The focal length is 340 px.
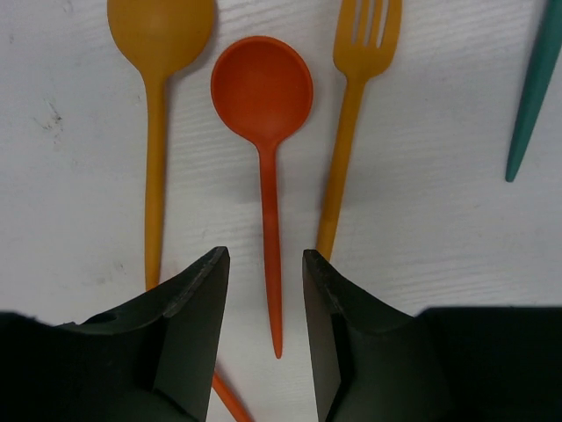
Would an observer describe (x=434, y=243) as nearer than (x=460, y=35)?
No

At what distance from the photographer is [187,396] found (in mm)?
89

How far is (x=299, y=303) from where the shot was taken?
0.631 feet

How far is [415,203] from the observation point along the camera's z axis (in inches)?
6.43

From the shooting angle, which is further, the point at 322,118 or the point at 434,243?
the point at 434,243

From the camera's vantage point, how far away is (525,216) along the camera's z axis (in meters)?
0.163

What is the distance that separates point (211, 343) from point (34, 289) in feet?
0.473

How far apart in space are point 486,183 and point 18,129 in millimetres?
219

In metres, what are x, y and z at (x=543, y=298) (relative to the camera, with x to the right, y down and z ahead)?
(0.144, 0.044, 0.183)

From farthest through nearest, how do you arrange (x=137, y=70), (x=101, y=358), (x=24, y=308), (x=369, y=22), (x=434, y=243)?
(x=24, y=308) > (x=434, y=243) > (x=137, y=70) > (x=369, y=22) > (x=101, y=358)

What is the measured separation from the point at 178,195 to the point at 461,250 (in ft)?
0.474

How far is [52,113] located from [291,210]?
0.389 ft

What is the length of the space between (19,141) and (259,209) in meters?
0.118

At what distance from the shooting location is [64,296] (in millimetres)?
199

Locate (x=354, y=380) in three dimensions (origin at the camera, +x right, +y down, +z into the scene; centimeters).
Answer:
(1.3, 2.8, 5.8)

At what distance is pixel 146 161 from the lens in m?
0.161

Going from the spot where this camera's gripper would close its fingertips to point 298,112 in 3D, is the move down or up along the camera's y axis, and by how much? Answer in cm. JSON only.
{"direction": "up", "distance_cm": 5.9}

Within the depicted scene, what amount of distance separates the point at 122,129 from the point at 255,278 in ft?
0.323

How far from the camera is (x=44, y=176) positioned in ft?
0.550

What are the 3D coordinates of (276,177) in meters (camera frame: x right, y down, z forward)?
(0.000, -0.019, 0.161)

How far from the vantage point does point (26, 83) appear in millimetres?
149

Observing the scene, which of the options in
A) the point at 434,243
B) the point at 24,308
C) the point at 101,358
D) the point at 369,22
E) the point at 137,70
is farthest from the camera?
the point at 24,308

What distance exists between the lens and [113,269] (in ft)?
0.620

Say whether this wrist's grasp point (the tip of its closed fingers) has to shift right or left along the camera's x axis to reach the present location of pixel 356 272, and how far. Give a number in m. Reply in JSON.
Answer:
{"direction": "right", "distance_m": 0.047}

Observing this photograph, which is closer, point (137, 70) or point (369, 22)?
point (369, 22)

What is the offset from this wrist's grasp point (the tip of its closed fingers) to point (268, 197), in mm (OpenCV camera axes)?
(1, -26, 12)

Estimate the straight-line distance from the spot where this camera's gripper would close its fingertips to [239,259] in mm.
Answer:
36
